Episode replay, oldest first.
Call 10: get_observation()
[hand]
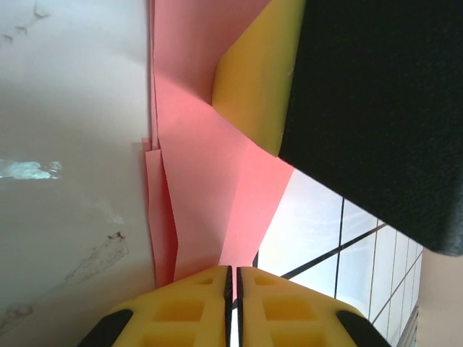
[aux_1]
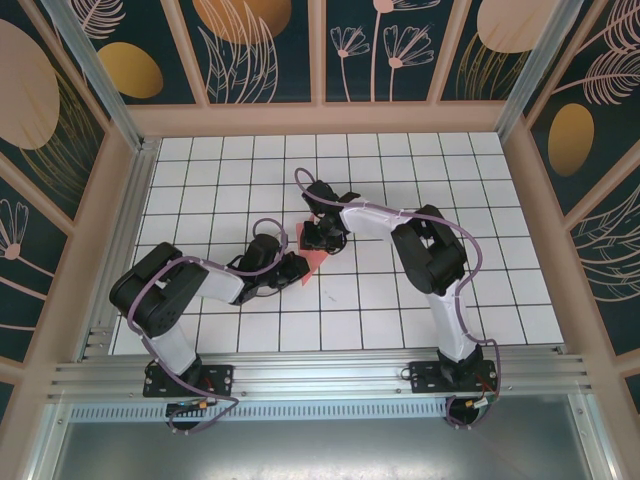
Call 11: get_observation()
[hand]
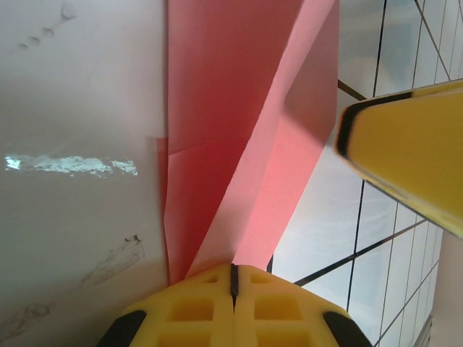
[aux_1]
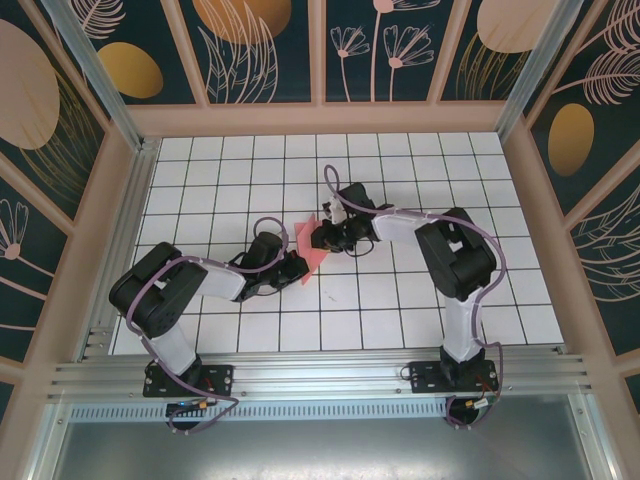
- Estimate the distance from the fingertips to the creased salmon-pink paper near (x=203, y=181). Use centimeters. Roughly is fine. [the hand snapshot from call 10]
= 3
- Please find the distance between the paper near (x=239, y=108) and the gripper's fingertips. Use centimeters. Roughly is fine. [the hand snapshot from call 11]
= 5
